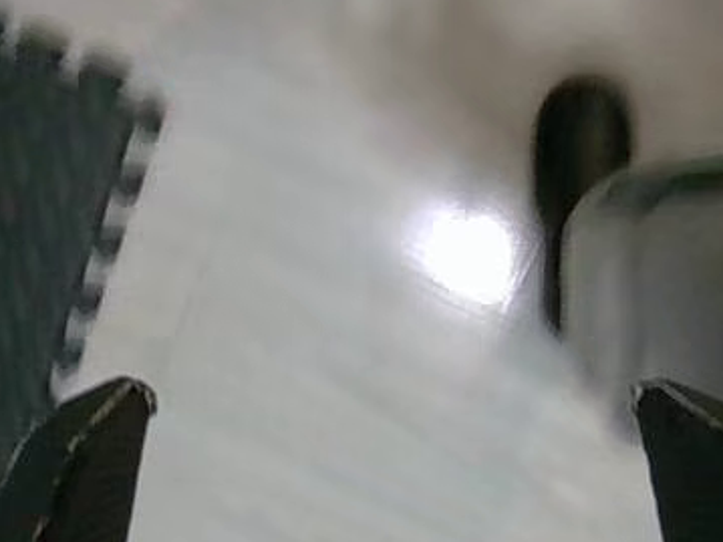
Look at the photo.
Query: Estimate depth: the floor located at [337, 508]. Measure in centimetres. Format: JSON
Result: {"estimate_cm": 66.2}
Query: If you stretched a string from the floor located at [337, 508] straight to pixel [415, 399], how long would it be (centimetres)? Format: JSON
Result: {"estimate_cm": 11.2}
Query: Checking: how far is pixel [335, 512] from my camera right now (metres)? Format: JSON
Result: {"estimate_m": 0.663}
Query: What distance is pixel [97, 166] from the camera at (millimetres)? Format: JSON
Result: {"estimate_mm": 624}
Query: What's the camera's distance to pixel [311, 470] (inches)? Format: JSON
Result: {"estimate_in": 26.1}
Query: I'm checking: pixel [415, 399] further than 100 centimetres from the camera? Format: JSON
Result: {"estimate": false}
